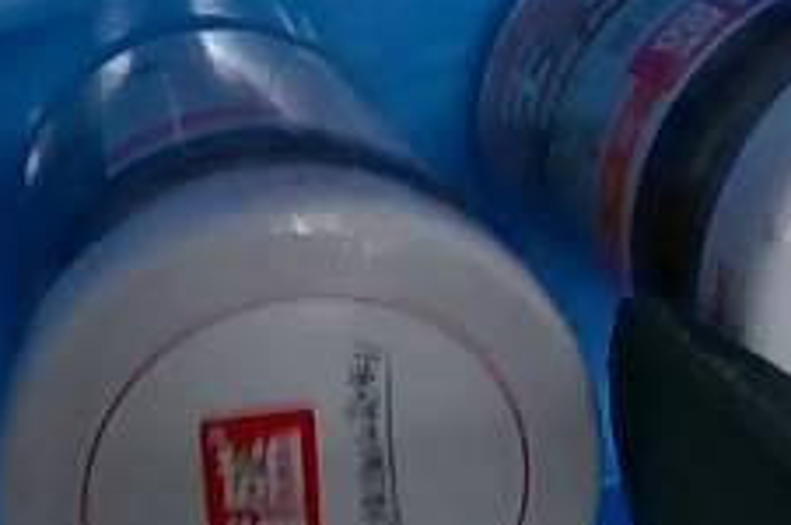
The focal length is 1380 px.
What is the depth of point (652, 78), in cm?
17.0
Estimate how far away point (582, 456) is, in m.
0.129
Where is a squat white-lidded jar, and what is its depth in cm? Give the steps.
Pixel: (299, 453)
Opposite edges: (16, 366), (596, 436)
Size in the image = √((596 − 16)² + (436 − 366)²) = 584 px
Actual size ≈ 5.4 cm
Distance from the camera = focal length × actual size / size in the image = 1380 × 5.4 / 584 = 12.8 cm
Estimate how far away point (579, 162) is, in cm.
18.4
